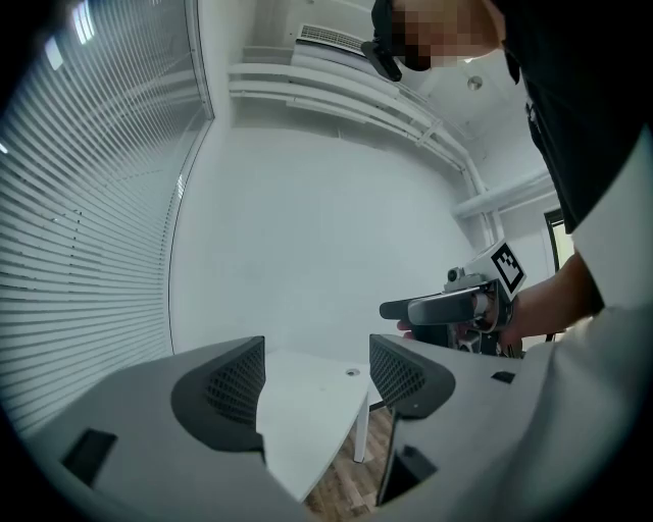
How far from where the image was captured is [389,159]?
157.1 centimetres

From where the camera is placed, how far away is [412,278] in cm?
131.6

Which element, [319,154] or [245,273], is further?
[319,154]

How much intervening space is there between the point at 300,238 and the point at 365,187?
32.54 inches

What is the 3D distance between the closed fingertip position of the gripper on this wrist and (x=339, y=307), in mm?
977

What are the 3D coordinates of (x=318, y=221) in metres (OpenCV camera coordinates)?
(-0.057, -0.295, 1.132)

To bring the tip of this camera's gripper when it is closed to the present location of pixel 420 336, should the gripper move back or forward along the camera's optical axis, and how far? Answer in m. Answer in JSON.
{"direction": "forward", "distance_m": 0.055}

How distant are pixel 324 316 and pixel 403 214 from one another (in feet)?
4.071

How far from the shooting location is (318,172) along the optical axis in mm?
1224

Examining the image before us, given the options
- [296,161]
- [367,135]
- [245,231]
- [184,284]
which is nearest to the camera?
[184,284]

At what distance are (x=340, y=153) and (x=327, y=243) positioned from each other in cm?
98.7

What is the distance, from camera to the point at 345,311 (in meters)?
1.051

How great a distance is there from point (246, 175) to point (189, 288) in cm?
88.9

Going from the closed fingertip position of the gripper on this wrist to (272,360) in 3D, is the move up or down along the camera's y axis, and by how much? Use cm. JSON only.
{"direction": "down", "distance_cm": 49.1}

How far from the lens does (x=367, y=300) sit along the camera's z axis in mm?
1127

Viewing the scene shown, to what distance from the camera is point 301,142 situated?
124.7 centimetres

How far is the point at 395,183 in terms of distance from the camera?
1.503m

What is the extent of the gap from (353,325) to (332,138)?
1.810 meters

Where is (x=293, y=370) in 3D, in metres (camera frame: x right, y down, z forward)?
(-0.159, 0.531, 0.642)

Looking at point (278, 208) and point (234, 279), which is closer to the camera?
point (234, 279)

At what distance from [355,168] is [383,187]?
0.334 meters

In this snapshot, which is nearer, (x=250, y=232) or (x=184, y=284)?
(x=184, y=284)

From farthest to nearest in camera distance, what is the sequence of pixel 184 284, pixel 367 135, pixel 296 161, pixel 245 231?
pixel 367 135 → pixel 296 161 → pixel 245 231 → pixel 184 284

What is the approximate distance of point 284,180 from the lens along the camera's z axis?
1.111 m

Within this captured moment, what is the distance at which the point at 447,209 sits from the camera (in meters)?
1.755

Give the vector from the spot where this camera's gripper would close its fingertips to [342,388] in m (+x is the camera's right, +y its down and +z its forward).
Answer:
(0.055, 0.455, 0.395)

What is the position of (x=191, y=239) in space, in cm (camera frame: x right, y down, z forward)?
(-79.6, -12.9, 73.2)
